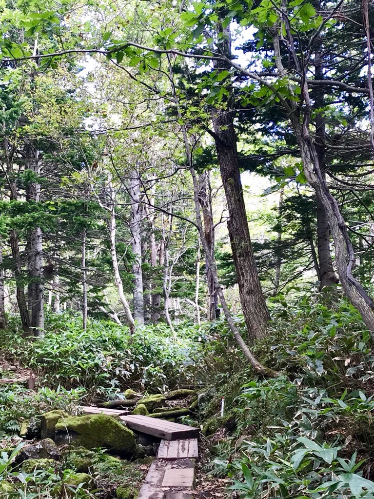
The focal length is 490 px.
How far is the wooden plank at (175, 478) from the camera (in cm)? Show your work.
Edge pixels: (163, 477), (193, 478)
Real size ≈ 35.2 cm
Size in the image = √((193 - 163)² + (478 - 477)²) = 30 px
Depth = focal length × real size / size in the image = 490 × 35.2 / 30 = 574.9 cm
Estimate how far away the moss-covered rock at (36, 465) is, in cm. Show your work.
Edge pixels: (21, 468), (56, 462)
Real size ≈ 40.2 cm
Size in the image = √((56 - 21)² + (468 - 462)²) = 36 px
Depth = focal length × real size / size in the image = 490 × 40.2 / 36 = 547.2 cm
